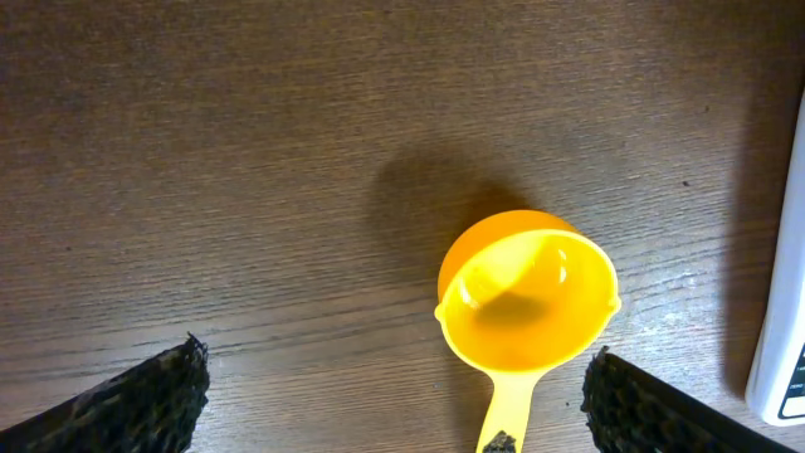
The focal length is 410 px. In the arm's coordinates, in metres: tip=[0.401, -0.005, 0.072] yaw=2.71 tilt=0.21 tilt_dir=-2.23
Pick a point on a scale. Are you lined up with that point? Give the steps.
Scale: at (775, 388)
Going straight down, the gripper lands at: (392, 259)
Error right in the image: about 0.174 m
Error up in the image: about -0.059 m
Image right, in the arm's axes = (cos(yaw), sin(yaw)) = (cos(2.71), sin(2.71)) = (-0.908, 0.418)
Image up, in the arm's axes = (-sin(yaw), cos(yaw)) = (-0.418, -0.908)
Move = error right * image right + error up * image up = 0.174 * (-0.908, 0.418) + (-0.059) * (-0.418, -0.908) = (-0.133, 0.126) m
Target = tip + move = (0.401, -0.005) + (-0.133, 0.126) = (0.268, 0.121) m
Length of the move = sqrt((-0.133)^2 + 0.126^2) = 0.183 m
Lined up (within 0.02 m)? 0.183 >= 0.02, so no
